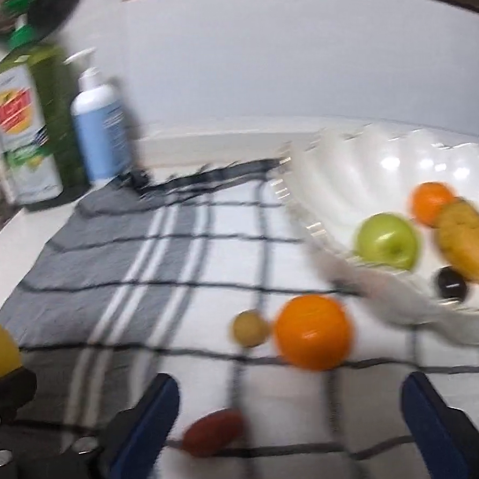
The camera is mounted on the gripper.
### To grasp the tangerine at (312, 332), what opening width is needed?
4.3 cm

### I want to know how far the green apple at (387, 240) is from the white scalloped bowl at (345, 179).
13.4 cm

